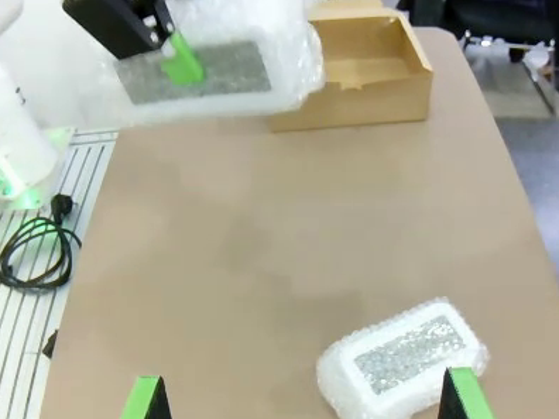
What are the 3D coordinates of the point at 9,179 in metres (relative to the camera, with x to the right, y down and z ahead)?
(-0.510, -0.061, 0.882)

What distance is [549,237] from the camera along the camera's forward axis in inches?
66.23

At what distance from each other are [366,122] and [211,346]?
0.412 metres

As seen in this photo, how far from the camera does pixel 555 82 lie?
2252 millimetres

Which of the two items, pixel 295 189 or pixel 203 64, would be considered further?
pixel 295 189

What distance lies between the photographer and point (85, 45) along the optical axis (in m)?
1.882

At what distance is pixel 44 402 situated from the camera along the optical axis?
503 millimetres

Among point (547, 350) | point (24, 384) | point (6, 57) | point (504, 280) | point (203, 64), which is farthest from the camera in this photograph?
point (6, 57)

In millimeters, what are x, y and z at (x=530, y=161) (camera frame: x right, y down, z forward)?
(1029, -209, 1949)

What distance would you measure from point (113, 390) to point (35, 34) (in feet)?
5.783

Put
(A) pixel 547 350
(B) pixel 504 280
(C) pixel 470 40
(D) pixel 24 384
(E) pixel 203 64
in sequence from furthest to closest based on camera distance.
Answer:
1. (C) pixel 470 40
2. (D) pixel 24 384
3. (B) pixel 504 280
4. (A) pixel 547 350
5. (E) pixel 203 64

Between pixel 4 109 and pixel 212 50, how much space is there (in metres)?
0.675

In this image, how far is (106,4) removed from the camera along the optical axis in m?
0.248

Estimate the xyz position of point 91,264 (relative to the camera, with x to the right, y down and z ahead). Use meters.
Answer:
(-0.242, 0.068, 0.629)

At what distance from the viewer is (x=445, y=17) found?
2145mm

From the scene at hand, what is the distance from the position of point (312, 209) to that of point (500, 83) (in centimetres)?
204.9

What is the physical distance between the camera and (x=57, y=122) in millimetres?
2158

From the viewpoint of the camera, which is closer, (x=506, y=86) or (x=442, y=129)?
(x=442, y=129)

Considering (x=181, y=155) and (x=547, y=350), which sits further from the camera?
(x=181, y=155)

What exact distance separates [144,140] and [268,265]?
1.062 ft

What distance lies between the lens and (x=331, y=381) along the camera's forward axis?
1.462ft

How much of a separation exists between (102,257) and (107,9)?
0.441 metres

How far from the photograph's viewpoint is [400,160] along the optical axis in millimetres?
706
